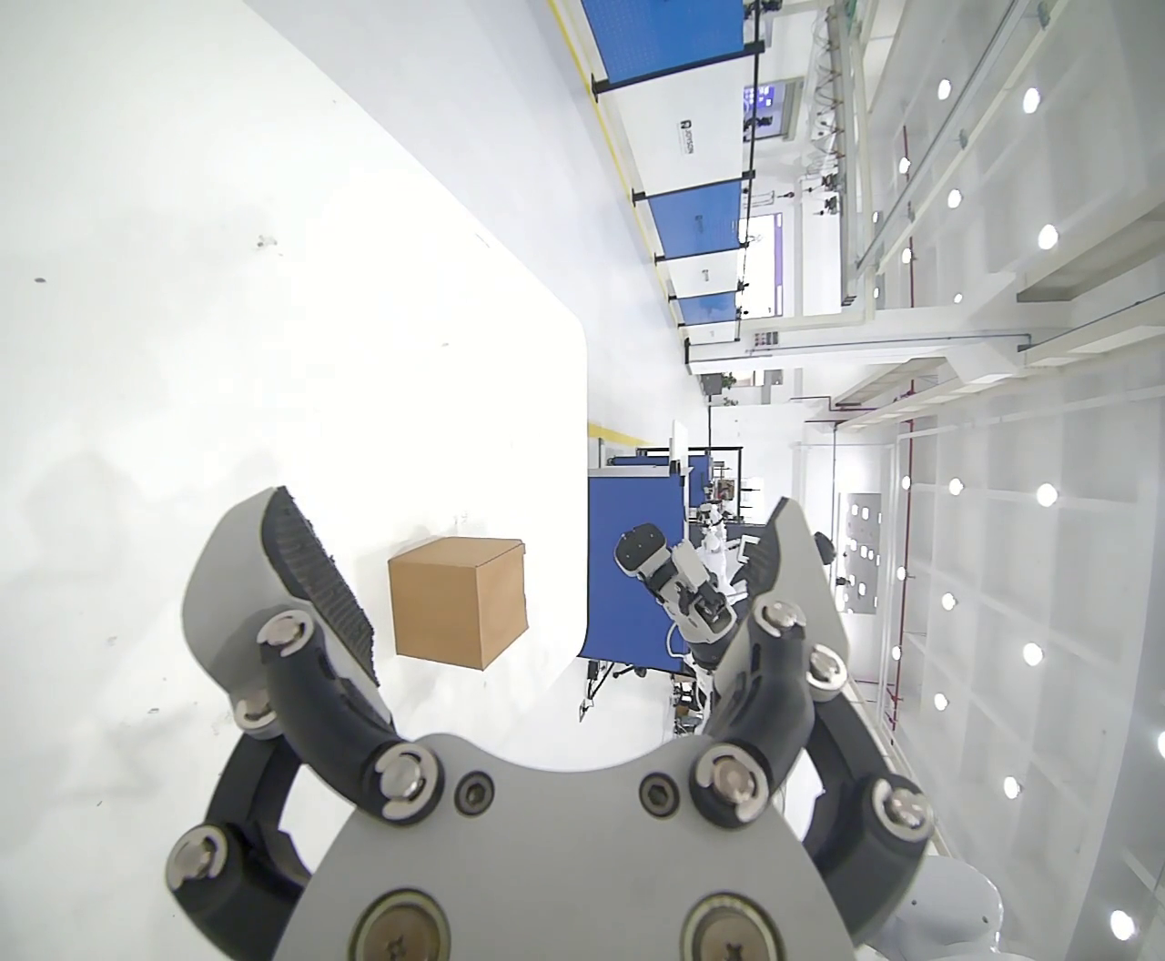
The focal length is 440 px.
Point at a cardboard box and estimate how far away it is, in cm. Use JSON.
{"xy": [459, 591], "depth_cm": 32.1}
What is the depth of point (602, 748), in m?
3.344
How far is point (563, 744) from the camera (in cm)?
269.0
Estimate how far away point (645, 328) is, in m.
4.694
